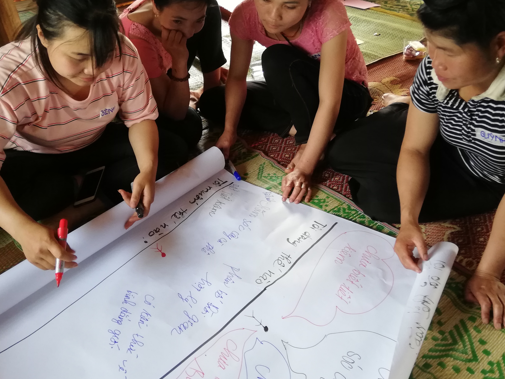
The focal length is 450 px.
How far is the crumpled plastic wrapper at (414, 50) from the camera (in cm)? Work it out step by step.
Opposite edges: (403, 50), (426, 50)
Physical span across the line of sight ≈ 10.7 cm
Span in the image = 426 − 403 = 23 px
Depth = focal length × physical span ÷ span in the image = 450 × 10.7 ÷ 23 = 209.3 cm
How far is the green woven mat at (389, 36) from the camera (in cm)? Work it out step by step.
Opposite edges: (352, 32), (423, 32)
Physical span across the line of sight ≈ 36.6 cm
Span in the image = 423 − 352 = 71 px
Depth = focal length × physical span ÷ span in the image = 450 × 36.6 ÷ 71 = 232.0 cm
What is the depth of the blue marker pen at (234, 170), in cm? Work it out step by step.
Opposite edges: (227, 161), (240, 180)
Physical span across the line of sight ≈ 6.5 cm
Span in the image = √((240 − 227)² + (180 − 161)²) = 23 px
Depth = focal length × physical span ÷ span in the image = 450 × 6.5 ÷ 23 = 127.2 cm
